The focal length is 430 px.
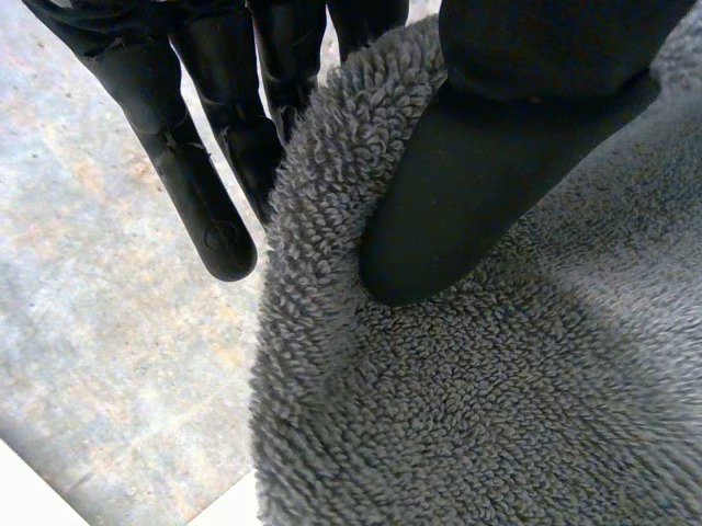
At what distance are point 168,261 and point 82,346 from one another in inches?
5.85

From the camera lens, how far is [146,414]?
1.839 ft

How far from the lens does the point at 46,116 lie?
51.2cm

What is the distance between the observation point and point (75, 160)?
52.2 cm

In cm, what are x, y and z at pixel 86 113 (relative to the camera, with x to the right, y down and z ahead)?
(-32.6, -18.8, 52.3)

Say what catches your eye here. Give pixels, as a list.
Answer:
- towel [494,395]

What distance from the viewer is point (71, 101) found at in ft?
1.698

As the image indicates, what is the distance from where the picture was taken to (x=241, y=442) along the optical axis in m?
0.594

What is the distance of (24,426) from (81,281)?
19.2cm

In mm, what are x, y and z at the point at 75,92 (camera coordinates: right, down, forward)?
(-336, -212, 518)

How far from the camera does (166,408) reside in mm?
566

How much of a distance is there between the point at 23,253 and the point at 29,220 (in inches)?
1.59

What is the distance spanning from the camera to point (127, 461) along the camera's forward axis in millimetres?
558

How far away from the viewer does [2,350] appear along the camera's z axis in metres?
0.515

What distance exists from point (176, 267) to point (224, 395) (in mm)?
184
